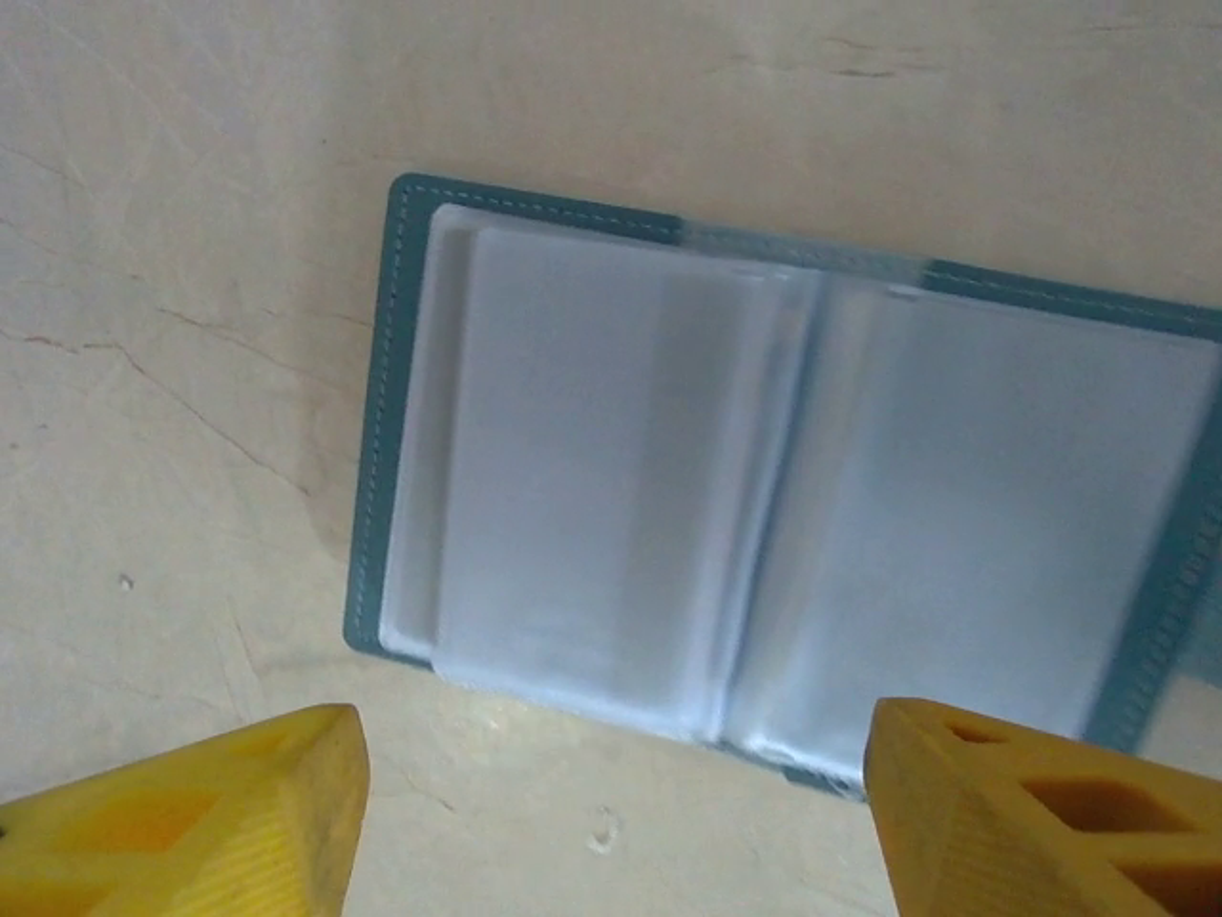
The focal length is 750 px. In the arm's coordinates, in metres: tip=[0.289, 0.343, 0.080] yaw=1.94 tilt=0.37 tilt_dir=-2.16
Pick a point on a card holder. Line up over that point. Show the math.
Card holder: pixel (764, 497)
Spot straight below the gripper: (674, 596)
Offset right in the picture ≈ 0.016 m
Offset up in the picture ≈ 0.020 m
Picture right, in the arm's axes = (cos(yaw), sin(yaw)) = (cos(1.94), sin(1.94)) = (-0.361, 0.933)
Picture up, in the arm's axes = (-sin(yaw), cos(yaw)) = (-0.933, -0.361)
Move = offset right · picture right + offset up · picture up = 0.016 · (-0.361, 0.933) + 0.020 · (-0.933, -0.361) = (-0.024, 0.008) m
Target = tip + move = (0.289, 0.343) + (-0.024, 0.008) = (0.265, 0.351) m
Distance to move = √((-0.024)² + 0.008²) = 0.025 m
Lined up to begin with (within 0.02 m)? 0.025 ≥ 0.02, so no
